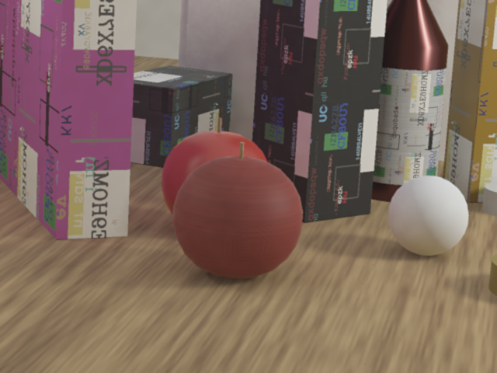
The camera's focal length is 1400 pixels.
Query: how far apart point (x=239, y=223) and the box at (x=175, y=109)
Result: 35.7 centimetres
Query: ok so the ball at (x=428, y=215) and the box at (x=175, y=109), which one is further away from the camera in this shot
Result: the box
Query: Is point (x=239, y=223) or point (x=227, y=127) the nearer one?
Result: point (x=239, y=223)
Query: distance from camera to point (x=178, y=151)?
Result: 97.5 centimetres
